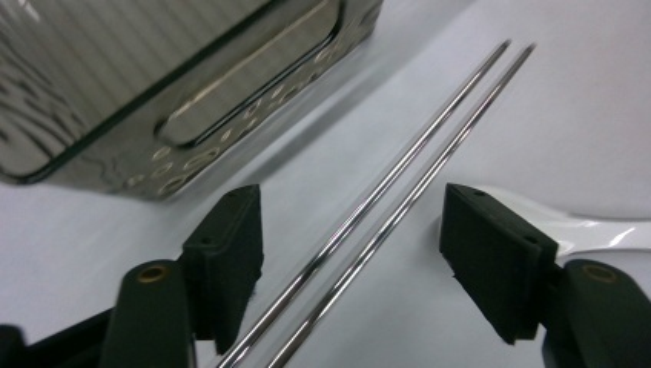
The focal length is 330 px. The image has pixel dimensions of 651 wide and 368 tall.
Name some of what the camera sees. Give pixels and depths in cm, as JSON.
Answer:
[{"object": "metal chopsticks", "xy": [410, 197], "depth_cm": 16.8}]

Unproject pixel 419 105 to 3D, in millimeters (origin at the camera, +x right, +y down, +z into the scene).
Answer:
(50, -42, 175)

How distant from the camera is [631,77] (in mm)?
179

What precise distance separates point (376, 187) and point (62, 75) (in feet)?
0.56

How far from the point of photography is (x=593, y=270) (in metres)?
0.07

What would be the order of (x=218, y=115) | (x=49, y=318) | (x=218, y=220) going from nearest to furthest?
(x=218, y=220)
(x=218, y=115)
(x=49, y=318)

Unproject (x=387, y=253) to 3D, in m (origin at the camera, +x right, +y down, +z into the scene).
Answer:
(0.031, 0.034, 0.164)

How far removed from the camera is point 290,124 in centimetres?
17.1

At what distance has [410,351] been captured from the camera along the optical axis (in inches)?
6.20

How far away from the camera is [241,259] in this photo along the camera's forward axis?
0.264ft

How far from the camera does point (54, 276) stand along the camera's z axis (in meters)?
0.16

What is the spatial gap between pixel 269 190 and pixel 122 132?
3.12 inches

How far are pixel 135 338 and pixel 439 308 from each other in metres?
0.14

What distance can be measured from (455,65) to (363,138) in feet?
0.21

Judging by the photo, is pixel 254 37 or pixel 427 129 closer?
pixel 254 37

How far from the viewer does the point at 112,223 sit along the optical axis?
0.16 m

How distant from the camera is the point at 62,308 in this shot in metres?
0.16

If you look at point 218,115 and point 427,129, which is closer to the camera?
point 218,115
